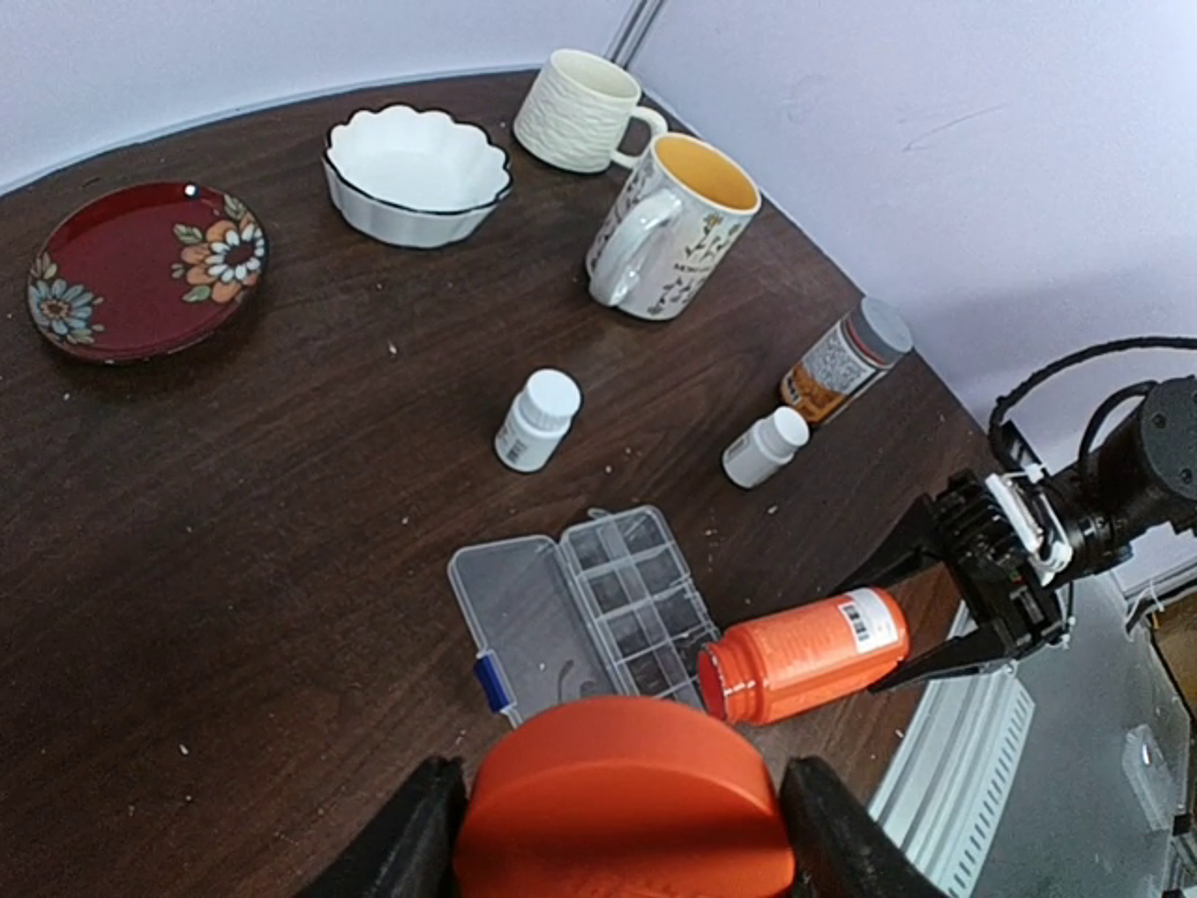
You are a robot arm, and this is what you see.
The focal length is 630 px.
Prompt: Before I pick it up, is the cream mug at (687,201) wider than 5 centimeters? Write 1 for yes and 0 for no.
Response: 1

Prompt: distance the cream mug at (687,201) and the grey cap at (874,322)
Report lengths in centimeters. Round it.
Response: It's about 16 centimeters.

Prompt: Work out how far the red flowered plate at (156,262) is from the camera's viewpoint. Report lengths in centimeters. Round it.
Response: About 31 centimeters from the camera.

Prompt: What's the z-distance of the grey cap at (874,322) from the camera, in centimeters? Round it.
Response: Approximately 41 centimeters.

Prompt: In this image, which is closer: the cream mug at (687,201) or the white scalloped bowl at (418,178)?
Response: It looks like the cream mug is nearer.

